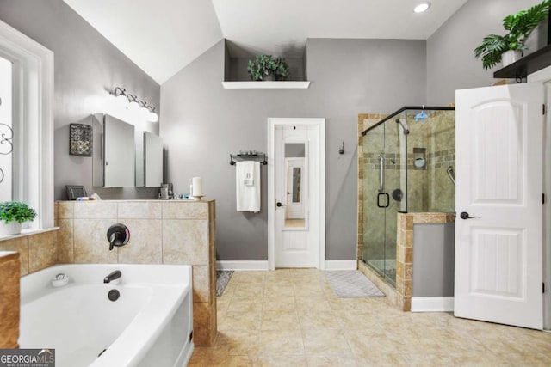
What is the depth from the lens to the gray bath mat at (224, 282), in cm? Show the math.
Edges: (221, 270), (220, 297)
True size parallel to the image plane ≈ 32.5 cm
Apparent size = √((221 − 220)² + (297 − 270)²) = 27 px
Focal length ≈ 260 px
Depth = focal length × true size ÷ apparent size = 260 × 32.5 ÷ 27 = 313.0 cm
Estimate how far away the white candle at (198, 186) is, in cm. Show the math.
Edges: (196, 176), (198, 196)
True size parallel to the image plane ≈ 13.9 cm
Apparent size = √((198 − 196)² + (196 − 176)²) = 20 px
Depth = focal length × true size ÷ apparent size = 260 × 13.9 ÷ 20 = 180.7 cm
